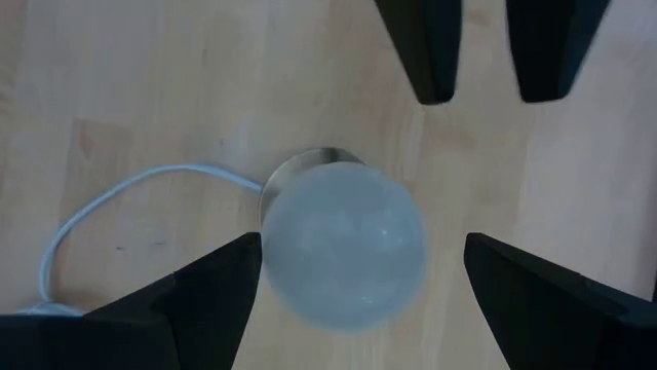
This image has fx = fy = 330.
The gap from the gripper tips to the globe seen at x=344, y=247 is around 7 mm.
